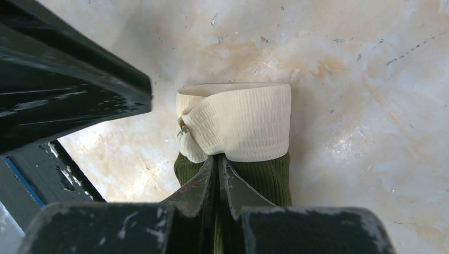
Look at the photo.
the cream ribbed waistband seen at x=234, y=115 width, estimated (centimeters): 6.1
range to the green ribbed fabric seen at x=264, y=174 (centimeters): 11.8
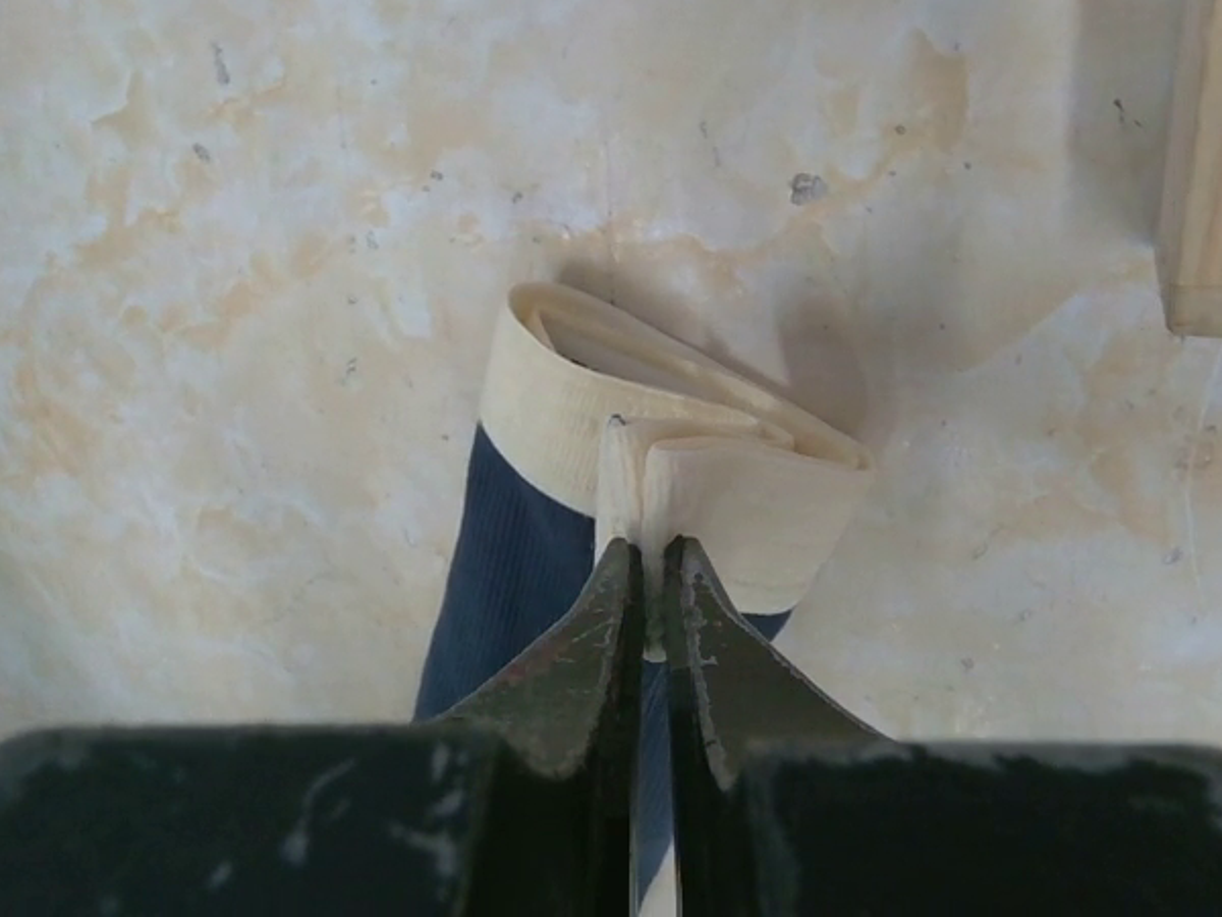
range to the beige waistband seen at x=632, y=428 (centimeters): 15.5
